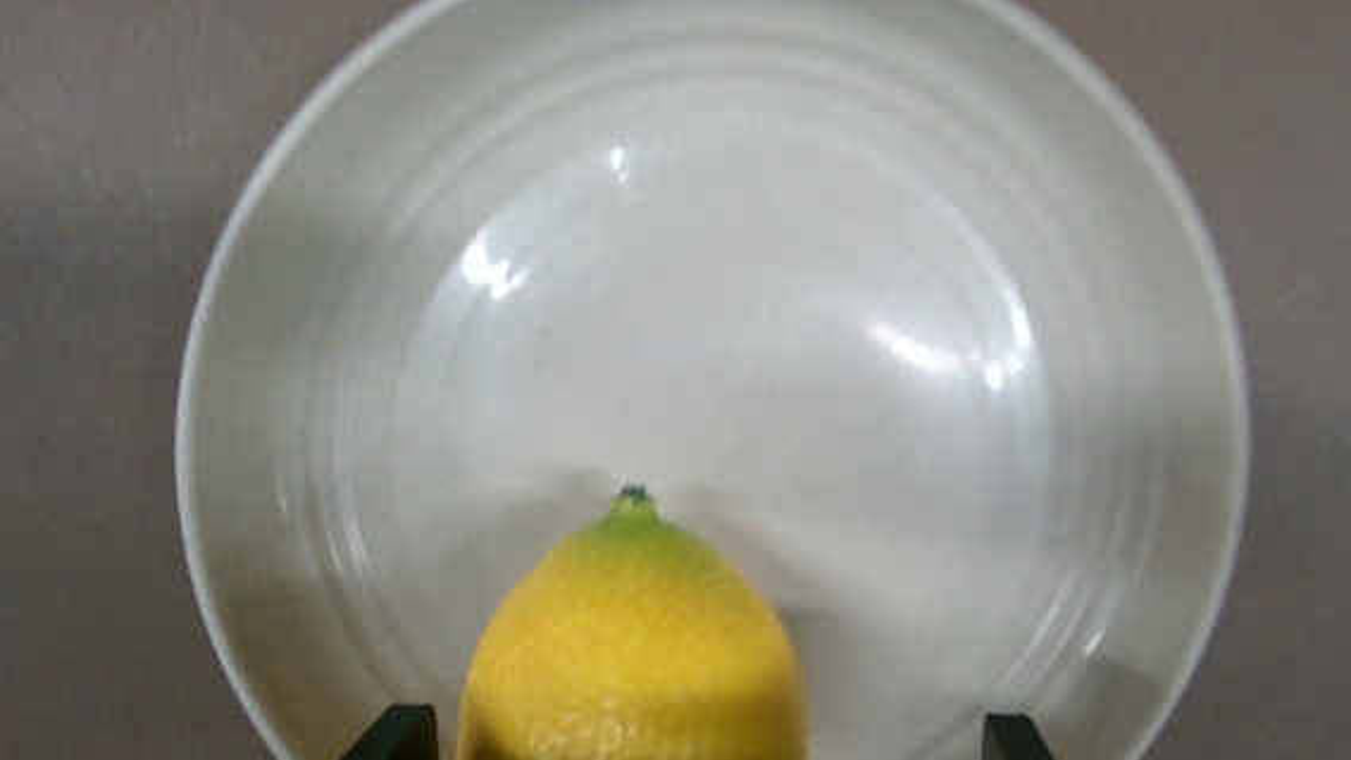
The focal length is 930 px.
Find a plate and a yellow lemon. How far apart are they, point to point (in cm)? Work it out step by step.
Plate: pixel (789, 253), depth ≈ 18.9 cm
Yellow lemon: pixel (632, 742), depth ≈ 13.8 cm
Gap in the image plane ≈ 8.5 cm
Depth gap = 18.9 − 13.8 = 5.1 cm
Distance = √(gap in the image plane² + depth gap²) = √(8.5² + 5.1²) = 9.9 cm
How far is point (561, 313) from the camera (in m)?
0.186
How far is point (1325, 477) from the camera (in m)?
0.210
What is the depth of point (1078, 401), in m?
0.196
